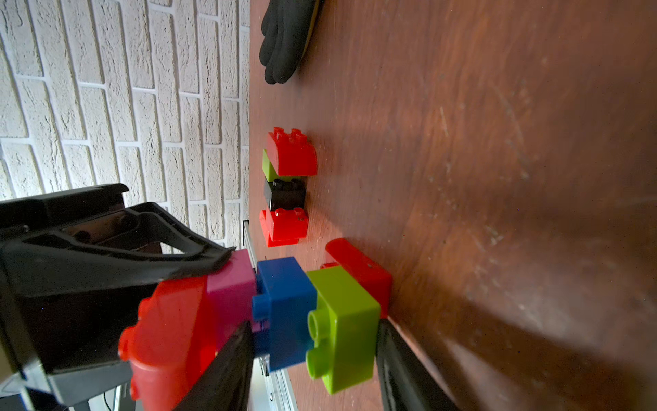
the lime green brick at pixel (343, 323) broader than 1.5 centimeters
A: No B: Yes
B
